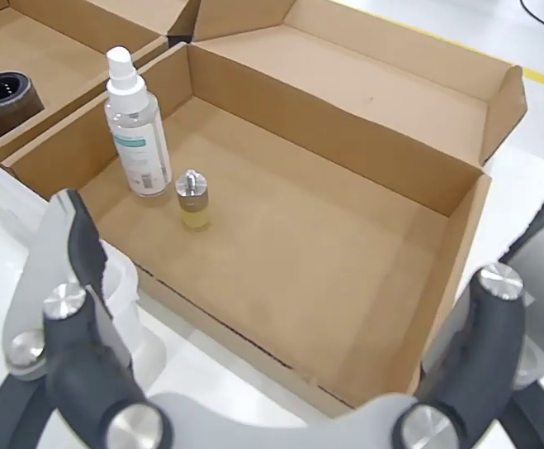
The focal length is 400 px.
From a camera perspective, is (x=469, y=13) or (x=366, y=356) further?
(x=469, y=13)

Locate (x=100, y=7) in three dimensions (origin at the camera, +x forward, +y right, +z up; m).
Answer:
(0.423, -0.198, 0.245)

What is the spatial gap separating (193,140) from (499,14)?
6.462 feet

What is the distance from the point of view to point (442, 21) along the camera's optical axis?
1625 mm

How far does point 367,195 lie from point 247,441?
331mm

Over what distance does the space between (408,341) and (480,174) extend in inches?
5.76

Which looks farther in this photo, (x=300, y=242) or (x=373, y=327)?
(x=300, y=242)

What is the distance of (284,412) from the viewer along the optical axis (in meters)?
0.276

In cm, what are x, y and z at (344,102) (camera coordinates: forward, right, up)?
(35.9, 6.6, 11.6)

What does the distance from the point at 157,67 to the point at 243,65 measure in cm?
8.3

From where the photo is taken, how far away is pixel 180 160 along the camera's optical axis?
390 mm

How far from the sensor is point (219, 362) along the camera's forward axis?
29.2 cm

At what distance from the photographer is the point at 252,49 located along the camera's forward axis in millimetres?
414

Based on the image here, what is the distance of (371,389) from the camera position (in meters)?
0.284

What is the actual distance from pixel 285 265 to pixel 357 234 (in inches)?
2.80

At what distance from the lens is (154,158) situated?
330 mm

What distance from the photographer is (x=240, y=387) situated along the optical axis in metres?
0.284

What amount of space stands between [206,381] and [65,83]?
36.5cm

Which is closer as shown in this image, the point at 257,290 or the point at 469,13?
the point at 257,290

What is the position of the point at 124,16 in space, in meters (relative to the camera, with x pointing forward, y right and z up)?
(0.413, -0.166, 0.227)

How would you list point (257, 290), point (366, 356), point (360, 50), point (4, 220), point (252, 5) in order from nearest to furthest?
point (366, 356) → point (257, 290) → point (4, 220) → point (252, 5) → point (360, 50)

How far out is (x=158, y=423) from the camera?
0.063 meters

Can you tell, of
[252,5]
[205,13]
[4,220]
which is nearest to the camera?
[4,220]
